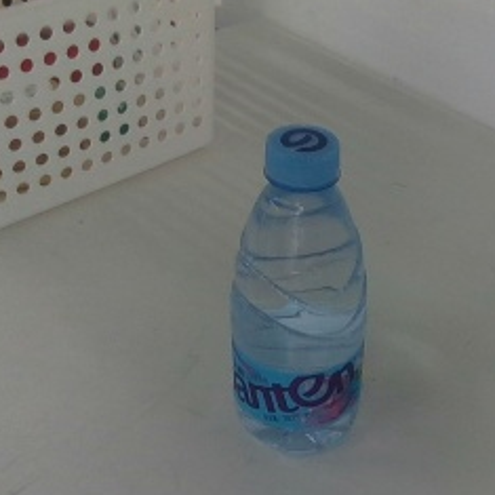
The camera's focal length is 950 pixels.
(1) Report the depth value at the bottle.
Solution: 41.2 cm
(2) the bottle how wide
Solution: 6.0 cm
